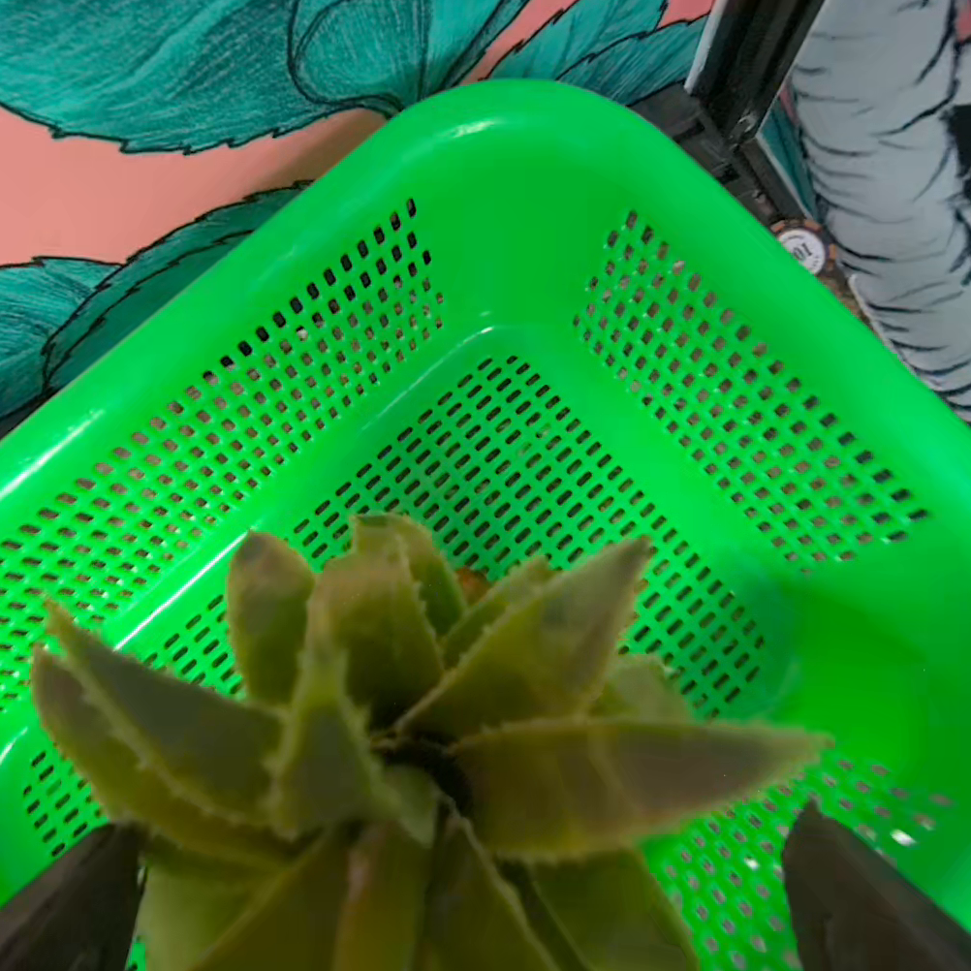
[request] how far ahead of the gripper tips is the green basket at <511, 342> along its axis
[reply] The green basket at <511, 342> is 224 mm ahead.
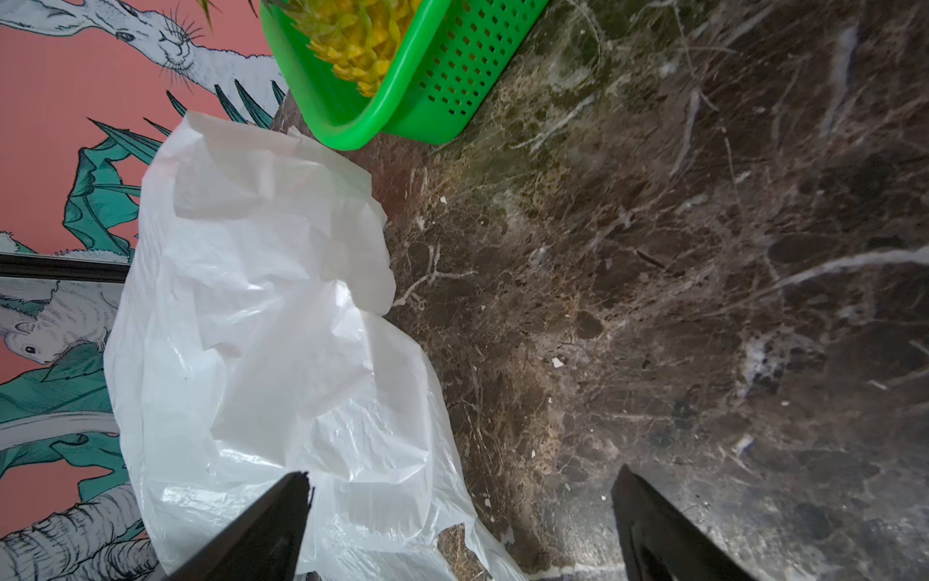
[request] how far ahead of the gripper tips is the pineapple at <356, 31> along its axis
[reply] The pineapple at <356, 31> is 174 mm ahead.
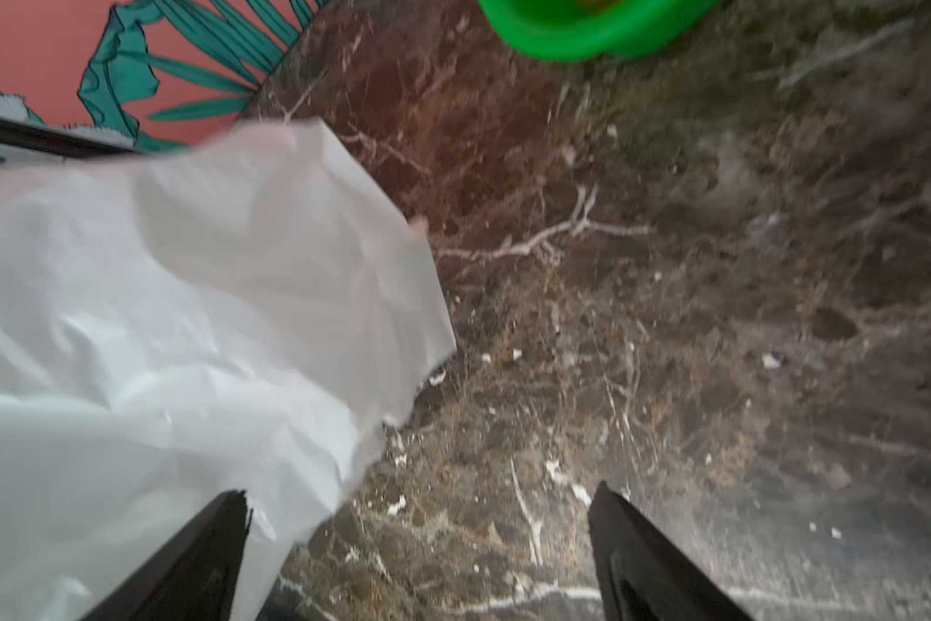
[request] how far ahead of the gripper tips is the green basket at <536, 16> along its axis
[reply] The green basket at <536, 16> is 193 mm ahead.
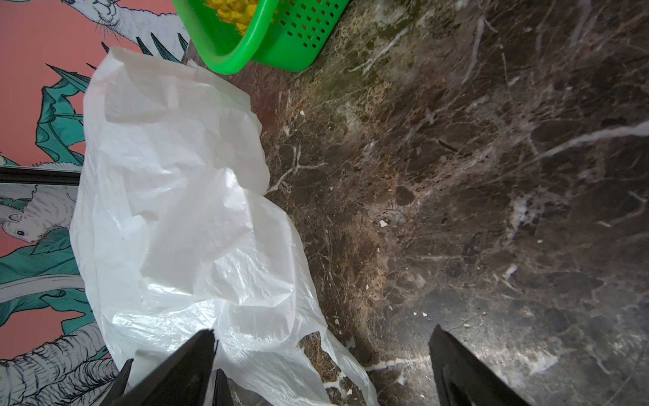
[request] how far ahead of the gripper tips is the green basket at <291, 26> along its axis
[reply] The green basket at <291, 26> is 187 mm ahead.
